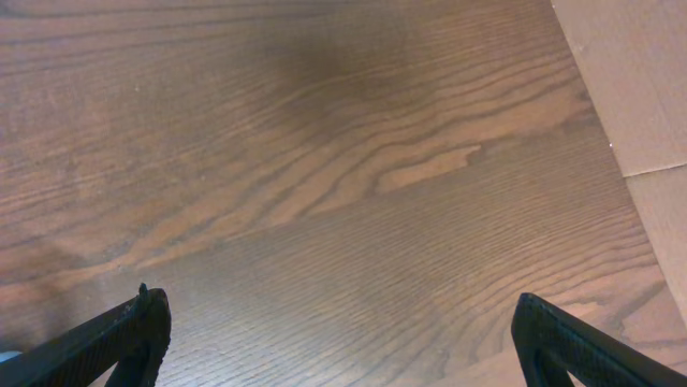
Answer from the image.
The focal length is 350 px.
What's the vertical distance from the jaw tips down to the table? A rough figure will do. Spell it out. Nine inches
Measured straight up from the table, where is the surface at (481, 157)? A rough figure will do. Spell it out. Zero inches
